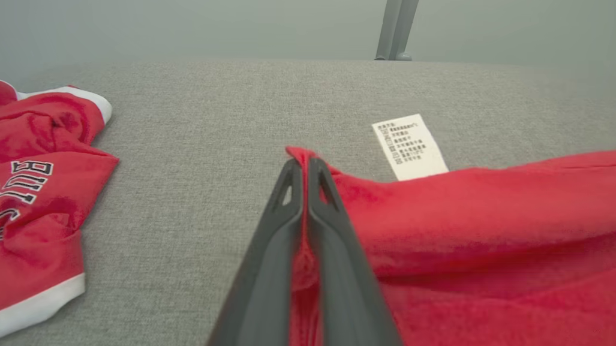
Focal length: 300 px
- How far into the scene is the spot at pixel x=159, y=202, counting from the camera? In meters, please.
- 0.179 m or so.
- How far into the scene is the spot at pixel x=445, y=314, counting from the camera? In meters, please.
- 0.146 m or so.
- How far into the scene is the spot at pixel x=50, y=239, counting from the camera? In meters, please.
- 0.140 m or so.
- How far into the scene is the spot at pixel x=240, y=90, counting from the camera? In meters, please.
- 0.273 m or so.
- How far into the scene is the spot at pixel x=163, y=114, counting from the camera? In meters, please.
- 0.240 m or so.
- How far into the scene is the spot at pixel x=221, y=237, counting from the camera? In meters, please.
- 0.166 m or so.
